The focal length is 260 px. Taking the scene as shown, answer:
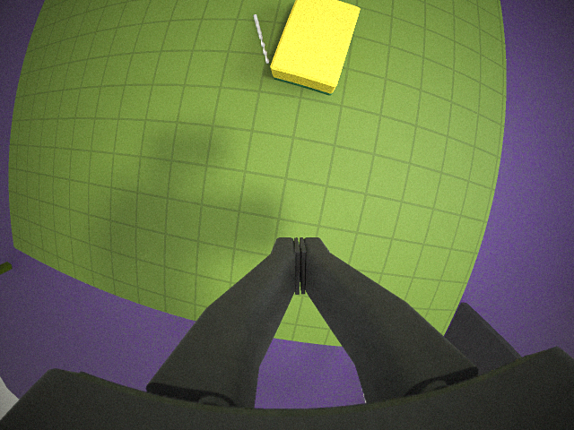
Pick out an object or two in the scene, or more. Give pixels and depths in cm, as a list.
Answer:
- sponge (315, 44): 18.0 cm

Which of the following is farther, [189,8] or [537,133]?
[537,133]

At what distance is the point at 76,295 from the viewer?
1.20m

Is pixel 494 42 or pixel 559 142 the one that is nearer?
pixel 494 42

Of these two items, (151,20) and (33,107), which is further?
(33,107)

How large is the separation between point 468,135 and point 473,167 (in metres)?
0.04

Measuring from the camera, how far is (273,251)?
0.12m

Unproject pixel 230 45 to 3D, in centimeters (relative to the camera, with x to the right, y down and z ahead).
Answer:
(-5.4, -16.5, 21.1)

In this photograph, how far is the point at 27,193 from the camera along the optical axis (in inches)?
9.83

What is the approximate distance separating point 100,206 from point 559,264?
90.39 inches

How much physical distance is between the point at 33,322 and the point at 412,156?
8.902ft

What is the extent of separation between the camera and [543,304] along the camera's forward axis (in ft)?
3.70

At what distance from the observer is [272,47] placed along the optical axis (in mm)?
210

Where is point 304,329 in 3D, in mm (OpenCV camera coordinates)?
(19, 127, 270)

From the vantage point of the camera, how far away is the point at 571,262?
3.478 feet

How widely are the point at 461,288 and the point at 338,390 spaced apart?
4.520 feet

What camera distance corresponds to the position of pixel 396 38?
202mm

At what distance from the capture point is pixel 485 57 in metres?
0.20
